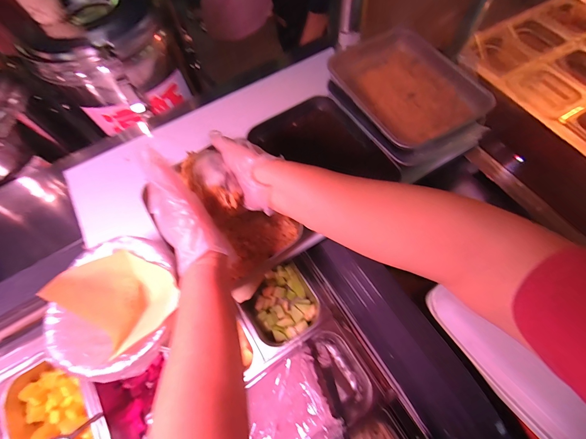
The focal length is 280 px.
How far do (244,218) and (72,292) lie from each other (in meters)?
0.243

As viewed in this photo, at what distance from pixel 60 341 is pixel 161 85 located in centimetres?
53.8

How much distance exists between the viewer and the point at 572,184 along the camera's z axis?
34.04 inches

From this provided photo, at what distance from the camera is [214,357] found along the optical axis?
0.871 feet

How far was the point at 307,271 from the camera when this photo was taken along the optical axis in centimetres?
64.7

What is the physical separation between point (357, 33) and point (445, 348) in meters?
0.633

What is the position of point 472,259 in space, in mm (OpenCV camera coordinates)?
(153, 34, 240)

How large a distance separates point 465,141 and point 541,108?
627 mm

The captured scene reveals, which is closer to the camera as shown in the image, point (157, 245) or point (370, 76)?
point (157, 245)

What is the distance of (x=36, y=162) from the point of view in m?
0.622

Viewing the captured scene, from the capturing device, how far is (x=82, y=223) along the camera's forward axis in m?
0.526

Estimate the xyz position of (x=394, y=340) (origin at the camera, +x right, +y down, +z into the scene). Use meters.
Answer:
(0.164, 0.195, 0.455)

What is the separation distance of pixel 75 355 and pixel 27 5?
2.051 ft

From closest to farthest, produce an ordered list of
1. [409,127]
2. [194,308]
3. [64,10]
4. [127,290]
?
[194,308], [127,290], [409,127], [64,10]

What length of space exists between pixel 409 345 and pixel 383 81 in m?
0.457

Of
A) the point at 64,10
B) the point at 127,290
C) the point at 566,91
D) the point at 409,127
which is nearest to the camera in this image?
the point at 127,290

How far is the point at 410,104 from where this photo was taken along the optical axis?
51.9 centimetres

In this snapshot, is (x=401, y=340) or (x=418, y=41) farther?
(x=418, y=41)

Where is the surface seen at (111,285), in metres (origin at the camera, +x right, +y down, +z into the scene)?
(-0.249, 0.090, 0.386)

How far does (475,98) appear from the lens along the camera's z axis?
49.0 centimetres

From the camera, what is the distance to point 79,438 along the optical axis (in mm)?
571

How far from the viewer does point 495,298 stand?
24.0 cm

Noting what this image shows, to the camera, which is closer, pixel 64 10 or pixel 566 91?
pixel 64 10
